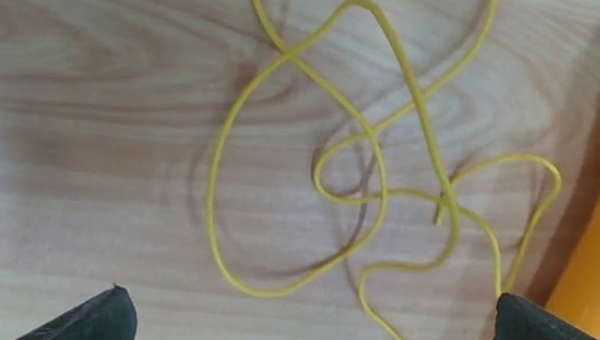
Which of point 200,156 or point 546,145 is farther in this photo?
point 546,145

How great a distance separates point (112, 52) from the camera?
0.169m

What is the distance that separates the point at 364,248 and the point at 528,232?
0.199 ft

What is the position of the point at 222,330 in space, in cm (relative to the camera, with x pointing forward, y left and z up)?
(20.8, 2.6, -5.4)

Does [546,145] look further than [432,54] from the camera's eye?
Yes

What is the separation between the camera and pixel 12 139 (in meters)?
0.171

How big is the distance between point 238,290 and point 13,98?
0.087 metres

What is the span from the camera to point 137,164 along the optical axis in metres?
0.181

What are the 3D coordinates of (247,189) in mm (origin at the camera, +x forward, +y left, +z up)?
(192, 16, -6)

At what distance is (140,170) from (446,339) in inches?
5.07

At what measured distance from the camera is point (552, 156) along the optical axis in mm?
213

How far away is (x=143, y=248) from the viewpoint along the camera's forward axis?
0.627 ft

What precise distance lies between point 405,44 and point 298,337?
104 mm

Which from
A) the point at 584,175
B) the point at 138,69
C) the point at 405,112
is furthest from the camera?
the point at 584,175

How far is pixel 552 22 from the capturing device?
0.194 metres

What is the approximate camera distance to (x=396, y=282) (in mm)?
217

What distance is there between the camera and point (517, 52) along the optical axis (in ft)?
0.640

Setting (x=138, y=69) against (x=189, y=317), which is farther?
(x=189, y=317)

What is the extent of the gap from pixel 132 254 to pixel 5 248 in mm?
35

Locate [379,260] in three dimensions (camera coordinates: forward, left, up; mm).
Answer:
(212, -27, -31)

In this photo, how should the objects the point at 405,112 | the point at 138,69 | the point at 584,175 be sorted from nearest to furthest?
the point at 138,69
the point at 405,112
the point at 584,175

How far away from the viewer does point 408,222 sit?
0.209 meters

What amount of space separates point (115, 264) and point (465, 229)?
0.379ft
